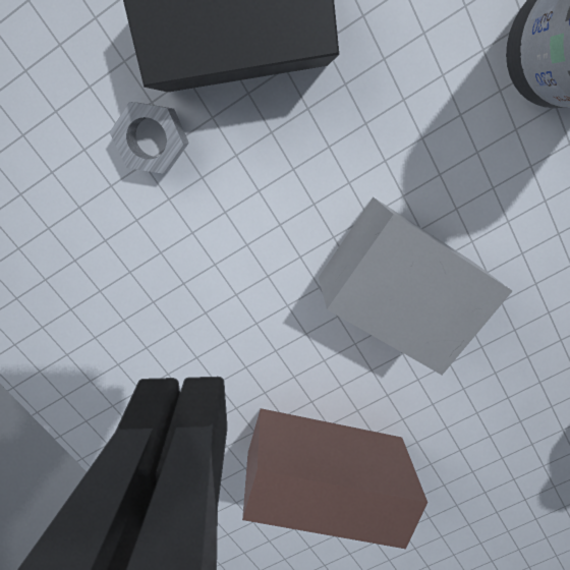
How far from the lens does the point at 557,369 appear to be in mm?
302

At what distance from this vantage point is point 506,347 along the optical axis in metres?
0.29

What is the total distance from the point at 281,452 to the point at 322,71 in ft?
0.70

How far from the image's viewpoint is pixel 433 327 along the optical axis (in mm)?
235

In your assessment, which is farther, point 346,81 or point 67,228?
point 67,228

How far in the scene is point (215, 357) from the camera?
0.964ft

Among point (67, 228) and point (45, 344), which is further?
point (45, 344)

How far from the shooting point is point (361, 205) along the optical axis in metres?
0.26

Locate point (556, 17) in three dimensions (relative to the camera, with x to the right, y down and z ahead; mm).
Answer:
(115, -113, 193)

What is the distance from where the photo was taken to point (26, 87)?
9.30 inches

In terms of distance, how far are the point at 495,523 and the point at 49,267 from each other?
36.5 cm

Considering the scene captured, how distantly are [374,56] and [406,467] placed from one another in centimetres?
24.1

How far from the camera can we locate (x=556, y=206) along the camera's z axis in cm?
26.4

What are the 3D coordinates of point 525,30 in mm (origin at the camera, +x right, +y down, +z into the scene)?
(114, -121, 216)

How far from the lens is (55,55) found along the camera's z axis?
231mm

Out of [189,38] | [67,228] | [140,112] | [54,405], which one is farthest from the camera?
[54,405]
